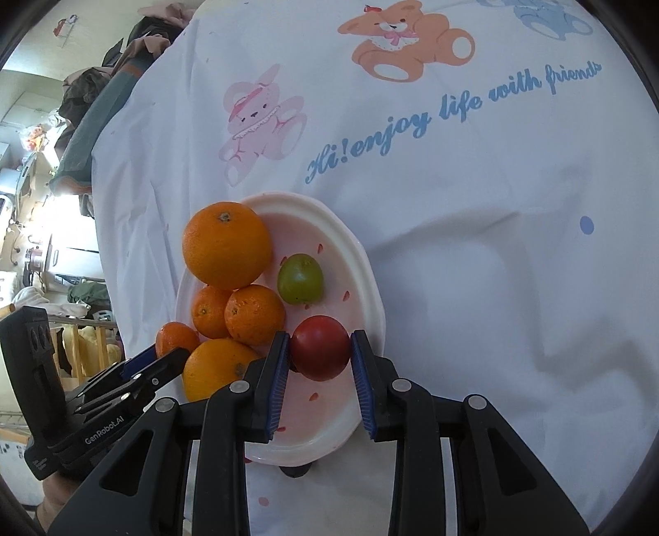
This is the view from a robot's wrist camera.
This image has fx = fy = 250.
**Question:** How far from the camera would you say pixel column 252, row 268 is?
a) 16.1 cm b) 23.7 cm
**Answer:** a)

**Question:** Could you tell me how far apart pixel column 396, row 208 and pixel column 141, row 309 really are?
a) 31.4 cm b) 3.5 cm c) 15.2 cm d) 7.3 cm
**Answer:** a)

**Question:** Which of these is closer to the viewer: pixel column 344, row 101 or pixel column 445, row 311?
a) pixel column 445, row 311 b) pixel column 344, row 101
**Answer:** a)

**Question:** In this image, which is closer: pixel column 396, row 208 or pixel column 335, row 325?
a) pixel column 396, row 208 b) pixel column 335, row 325
**Answer:** b)

